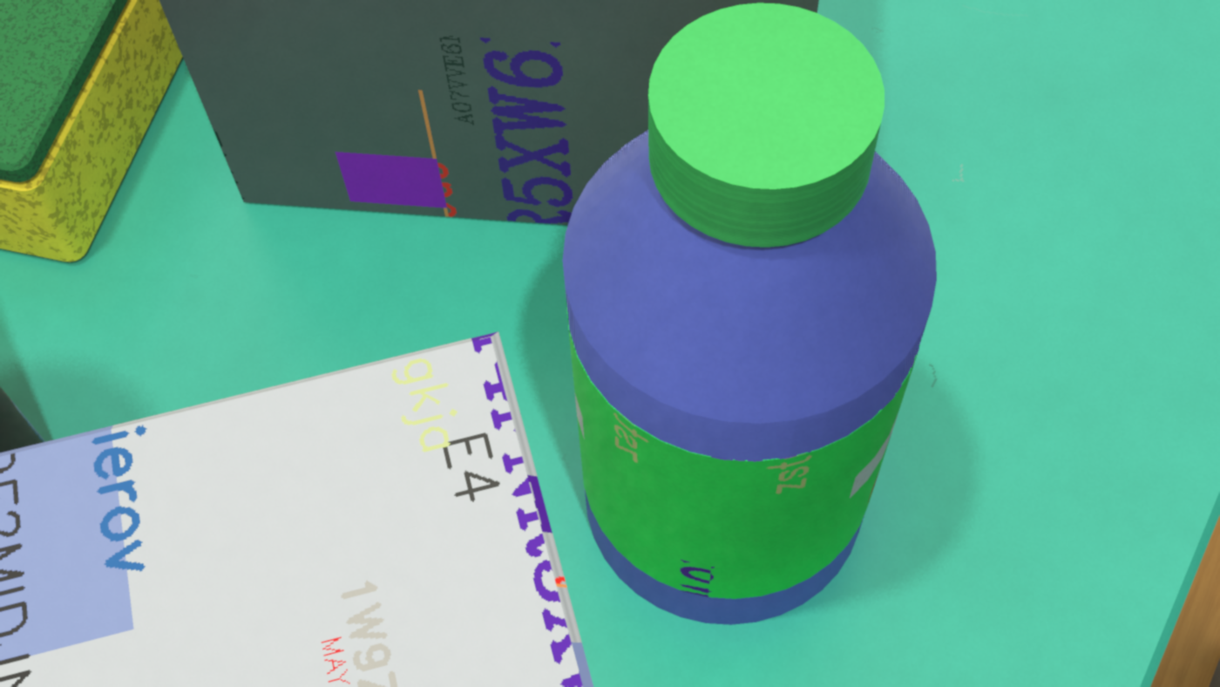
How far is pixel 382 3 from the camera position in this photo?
27.2 centimetres

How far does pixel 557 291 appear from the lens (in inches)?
12.68

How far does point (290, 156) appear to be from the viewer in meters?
0.32

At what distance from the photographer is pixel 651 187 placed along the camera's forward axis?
0.20 m

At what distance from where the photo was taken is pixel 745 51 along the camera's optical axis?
192 millimetres

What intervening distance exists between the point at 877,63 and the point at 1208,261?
8.7 centimetres

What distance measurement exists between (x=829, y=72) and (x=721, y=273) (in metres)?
0.03

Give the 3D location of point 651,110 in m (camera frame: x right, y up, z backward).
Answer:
(0.005, 0.030, -0.187)

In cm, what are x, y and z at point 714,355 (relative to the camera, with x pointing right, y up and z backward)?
(1.4, -0.2, -20.4)

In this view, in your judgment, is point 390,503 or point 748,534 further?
point 748,534

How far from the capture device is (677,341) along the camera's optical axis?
0.671ft

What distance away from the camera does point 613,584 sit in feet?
0.95

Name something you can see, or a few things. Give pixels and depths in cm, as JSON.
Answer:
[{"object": "bottle", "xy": [744, 316], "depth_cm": 20.0}]

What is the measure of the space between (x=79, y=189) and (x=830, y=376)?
188 millimetres

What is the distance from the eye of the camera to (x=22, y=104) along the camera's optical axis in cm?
30.4

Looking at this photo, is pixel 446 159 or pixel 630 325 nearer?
pixel 630 325

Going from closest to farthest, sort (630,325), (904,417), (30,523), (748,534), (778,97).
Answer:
(30,523) < (778,97) < (630,325) < (748,534) < (904,417)

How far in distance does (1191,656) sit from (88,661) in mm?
1122
